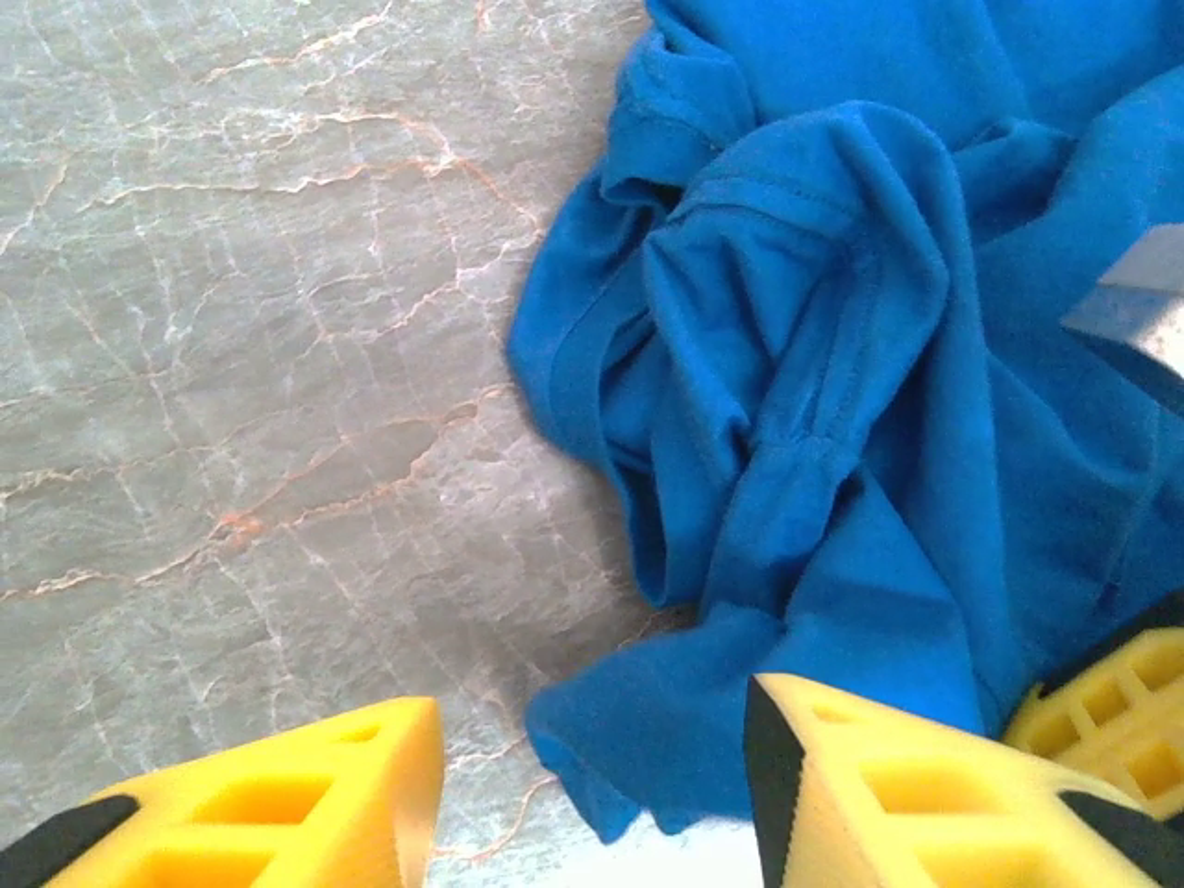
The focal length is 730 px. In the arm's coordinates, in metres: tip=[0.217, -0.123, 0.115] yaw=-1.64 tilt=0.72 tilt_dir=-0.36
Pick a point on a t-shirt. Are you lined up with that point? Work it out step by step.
T-shirt: pixel (831, 278)
Going straight down, the gripper lands at: (501, 666)
Offset right in the image ≈ 0.074 m
Offset up in the image ≈ 0.093 m
Image right, in the arm's axes = (cos(yaw), sin(yaw)) = (cos(-1.64), sin(-1.64)) = (-0.069, -0.998)
Image up, in the arm's axes = (-sin(yaw), cos(yaw)) = (0.998, -0.069)
Move = offset right · image right + offset up · image up = 0.074 · (-0.069, -0.998) + 0.093 · (0.998, -0.069) = (0.088, -0.080) m
New position = tip + move = (0.217, -0.123) + (0.088, -0.080) = (0.305, -0.203) m
Length of the move = √(0.088² + (-0.080)²) = 0.119 m
Lined up (within 0.02 m)? 0.119 ≥ 0.02, so no
